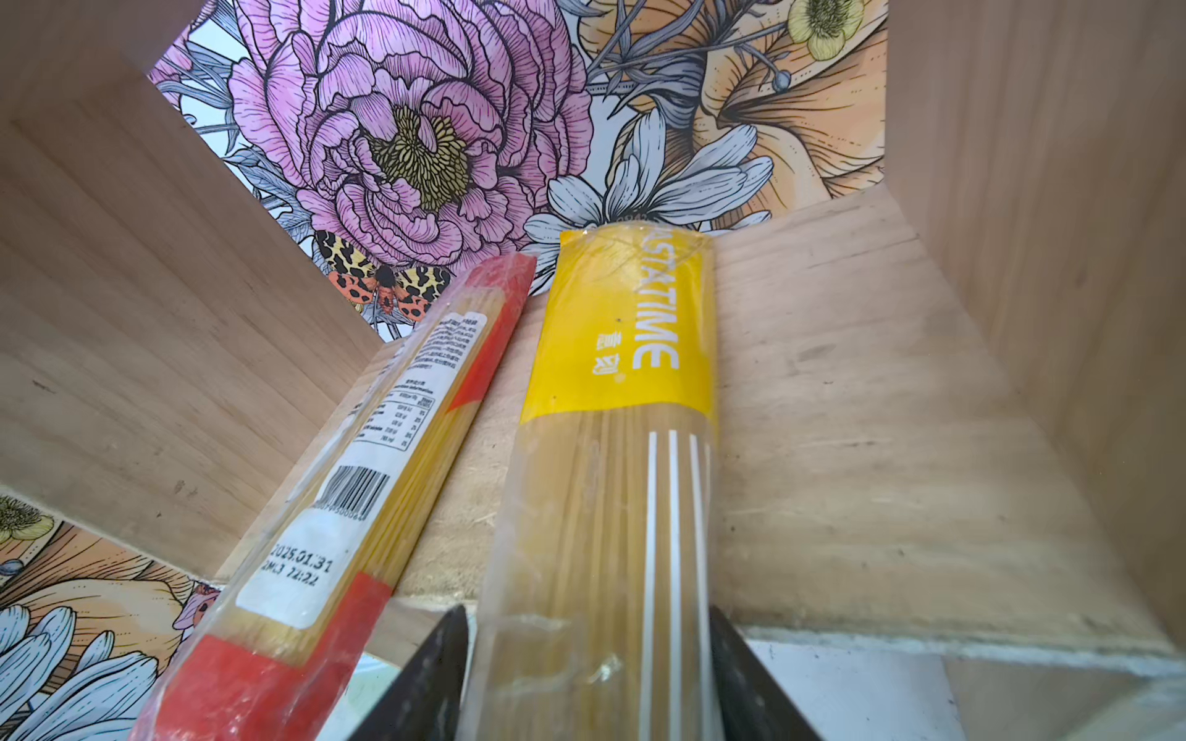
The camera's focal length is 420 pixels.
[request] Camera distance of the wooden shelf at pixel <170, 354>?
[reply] 24.2 centimetres
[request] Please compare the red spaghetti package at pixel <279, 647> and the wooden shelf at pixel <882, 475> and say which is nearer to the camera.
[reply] The wooden shelf
